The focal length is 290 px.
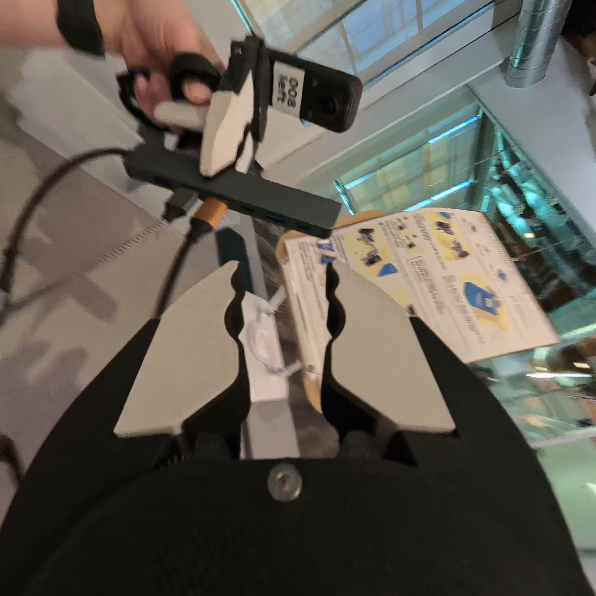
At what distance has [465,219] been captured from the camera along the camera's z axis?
22.78 inches

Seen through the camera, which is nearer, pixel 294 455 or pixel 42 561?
pixel 42 561

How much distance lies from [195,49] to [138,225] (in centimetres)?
28.6

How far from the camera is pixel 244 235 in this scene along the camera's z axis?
0.73 meters

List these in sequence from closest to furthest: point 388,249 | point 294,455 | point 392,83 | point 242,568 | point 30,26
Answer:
point 242,568, point 30,26, point 388,249, point 294,455, point 392,83

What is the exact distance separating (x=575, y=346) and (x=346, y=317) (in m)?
6.61

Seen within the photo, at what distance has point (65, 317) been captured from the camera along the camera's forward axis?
11.30 inches

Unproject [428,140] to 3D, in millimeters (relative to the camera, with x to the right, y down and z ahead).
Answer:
(1838, -2241, 4021)

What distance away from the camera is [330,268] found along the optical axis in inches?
4.75

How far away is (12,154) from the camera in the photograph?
28.9cm

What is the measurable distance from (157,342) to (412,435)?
0.230 feet

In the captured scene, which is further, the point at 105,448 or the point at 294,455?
the point at 294,455

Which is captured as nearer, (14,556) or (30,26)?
(14,556)

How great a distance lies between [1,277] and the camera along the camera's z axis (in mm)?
248

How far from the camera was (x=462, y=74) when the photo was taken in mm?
2787

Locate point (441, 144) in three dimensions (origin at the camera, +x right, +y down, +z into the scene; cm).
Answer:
(208.8, -225.7, 415.3)

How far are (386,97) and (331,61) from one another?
29.96 inches

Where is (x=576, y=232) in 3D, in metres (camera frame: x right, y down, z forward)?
(2.755, -0.672, 2.937)

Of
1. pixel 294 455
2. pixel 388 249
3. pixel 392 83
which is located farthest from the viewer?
pixel 392 83

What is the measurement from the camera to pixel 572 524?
3237 mm

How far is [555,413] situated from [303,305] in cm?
540.5

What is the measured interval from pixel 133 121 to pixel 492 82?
12.077ft

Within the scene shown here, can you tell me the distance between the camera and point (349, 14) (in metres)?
2.41
